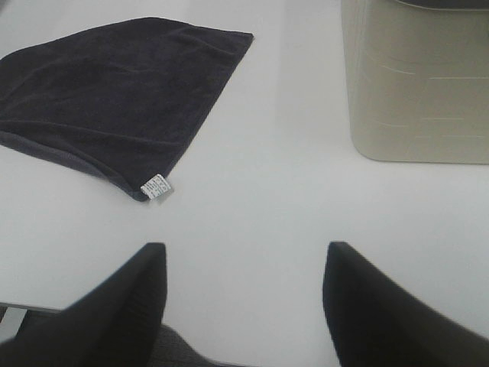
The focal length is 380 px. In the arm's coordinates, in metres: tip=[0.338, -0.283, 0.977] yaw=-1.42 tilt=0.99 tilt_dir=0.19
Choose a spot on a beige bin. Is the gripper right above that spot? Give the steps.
Beige bin: pixel (416, 55)
Going straight down, the gripper lands: below the image
Error right in the image ≈ 0.127 m
Error up in the image ≈ 0.191 m
Image right, in the arm's axes = (cos(yaw), sin(yaw)) = (cos(-1.42), sin(-1.42)) = (0.150, -0.989)
Image up, in the arm's axes = (-sin(yaw), cos(yaw)) = (0.989, 0.150)
Move = error right × image right + error up × image up = 0.127 × (0.150, -0.989) + 0.191 × (0.989, 0.150) = (0.208, -0.097) m
Target = tip + move = (0.338, -0.283) + (0.208, -0.097) = (0.546, -0.380) m
Length of the move = √(0.208² + (-0.097)²) = 0.230 m
Lined up (within 0.02 m)? 0.230 ≥ 0.02, so no
